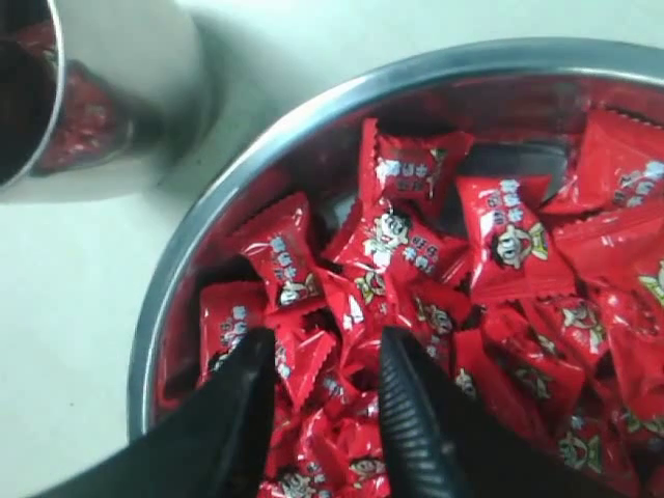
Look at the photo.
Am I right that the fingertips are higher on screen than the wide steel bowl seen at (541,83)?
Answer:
nope
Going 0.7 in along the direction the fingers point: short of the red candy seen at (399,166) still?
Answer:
yep
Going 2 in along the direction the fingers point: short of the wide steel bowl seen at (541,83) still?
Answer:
nope
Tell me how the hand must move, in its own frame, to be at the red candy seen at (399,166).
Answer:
right: 2.1 cm, up: 3.7 cm, forward: 4.0 cm
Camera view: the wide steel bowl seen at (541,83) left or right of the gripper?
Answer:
right
